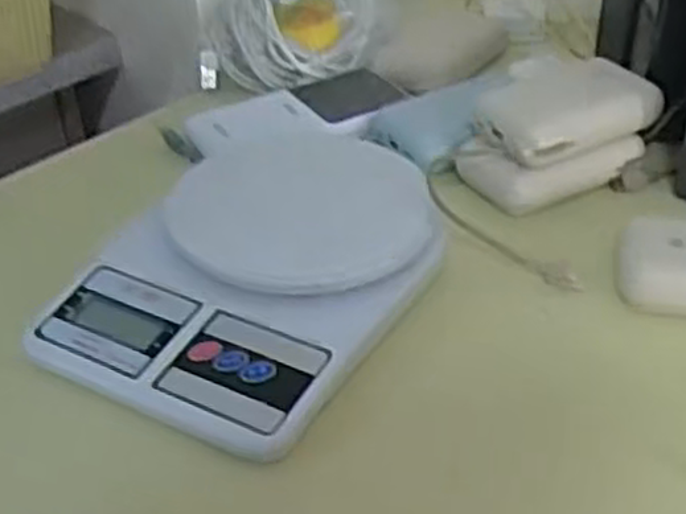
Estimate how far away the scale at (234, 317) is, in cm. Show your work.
Endpoints: (369, 142), (141, 413)
True size ≈ 18.8 cm
Size in the image = √((369 - 141)² + (413 - 142)²) = 354 px
Focal length ≈ 990 px
Depth = focal length × true size / size in the image = 990 × 18.8 / 354 = 52.6 cm
